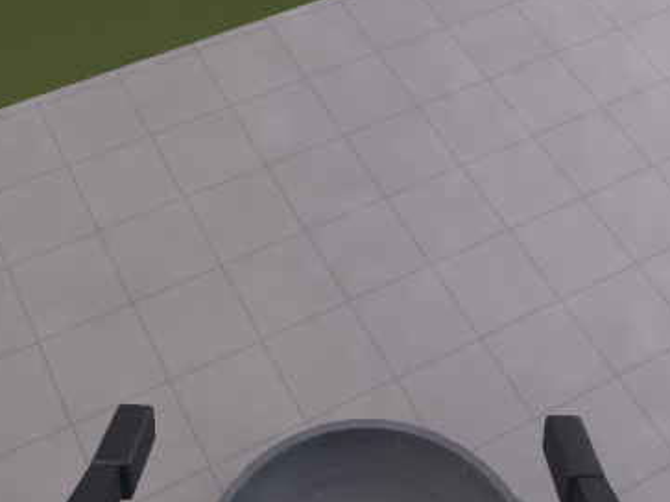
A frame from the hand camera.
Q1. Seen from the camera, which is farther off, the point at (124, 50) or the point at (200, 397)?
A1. the point at (124, 50)

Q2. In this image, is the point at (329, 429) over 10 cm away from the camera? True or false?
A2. true

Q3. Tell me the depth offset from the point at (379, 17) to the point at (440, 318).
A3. -8.2 cm

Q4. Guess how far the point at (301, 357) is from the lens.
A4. 32.3 cm

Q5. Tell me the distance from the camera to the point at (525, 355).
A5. 32.4 cm

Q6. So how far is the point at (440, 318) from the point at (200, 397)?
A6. 8.8 cm

